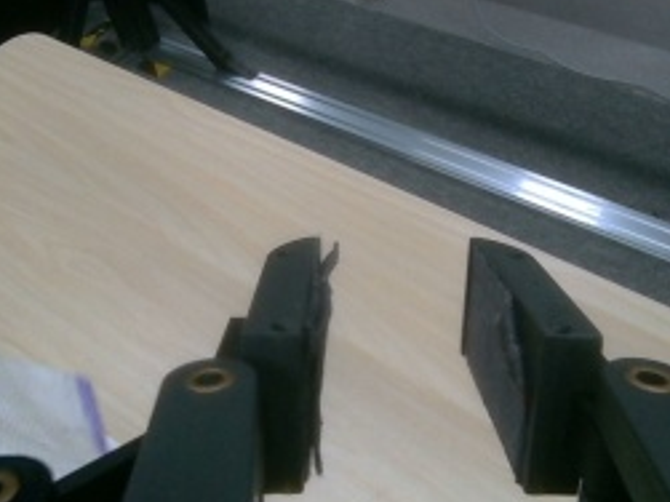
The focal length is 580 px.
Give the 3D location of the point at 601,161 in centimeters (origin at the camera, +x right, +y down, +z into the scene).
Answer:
(57.2, -19.2, 123.3)

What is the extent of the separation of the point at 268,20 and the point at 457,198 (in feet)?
2.683

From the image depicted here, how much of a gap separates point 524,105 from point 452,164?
0.915 ft

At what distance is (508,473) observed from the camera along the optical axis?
0.299 m

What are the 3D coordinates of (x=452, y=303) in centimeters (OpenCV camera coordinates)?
(7.3, 3.2, 35.9)

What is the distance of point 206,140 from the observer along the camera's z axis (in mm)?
460

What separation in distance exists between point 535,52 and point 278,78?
652 millimetres

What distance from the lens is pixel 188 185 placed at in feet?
1.421

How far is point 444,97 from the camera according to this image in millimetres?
1380

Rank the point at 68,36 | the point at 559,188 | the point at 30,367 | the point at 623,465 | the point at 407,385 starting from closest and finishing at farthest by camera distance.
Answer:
the point at 623,465 → the point at 407,385 → the point at 30,367 → the point at 559,188 → the point at 68,36

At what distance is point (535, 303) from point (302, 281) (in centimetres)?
3.3

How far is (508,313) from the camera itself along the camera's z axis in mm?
83

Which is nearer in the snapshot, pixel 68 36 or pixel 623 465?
pixel 623 465

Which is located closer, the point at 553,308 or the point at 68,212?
the point at 553,308

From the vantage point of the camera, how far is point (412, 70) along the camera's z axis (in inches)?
56.82

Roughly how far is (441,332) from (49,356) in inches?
9.50

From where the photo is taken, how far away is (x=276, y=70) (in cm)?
149.0

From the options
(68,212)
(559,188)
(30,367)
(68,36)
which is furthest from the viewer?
(68,36)

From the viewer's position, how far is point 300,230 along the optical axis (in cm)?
40.1

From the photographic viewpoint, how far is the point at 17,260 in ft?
1.320

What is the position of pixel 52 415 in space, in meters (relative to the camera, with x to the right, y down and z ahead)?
(-0.164, 0.095, 0.336)

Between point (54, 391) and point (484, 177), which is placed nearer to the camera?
point (54, 391)
